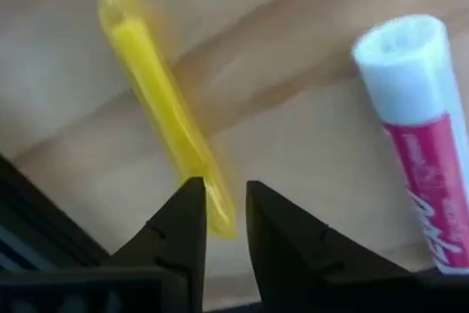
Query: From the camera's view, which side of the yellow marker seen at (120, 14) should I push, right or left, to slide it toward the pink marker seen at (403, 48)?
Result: left
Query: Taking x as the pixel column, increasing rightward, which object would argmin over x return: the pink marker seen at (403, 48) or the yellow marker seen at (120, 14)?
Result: the yellow marker
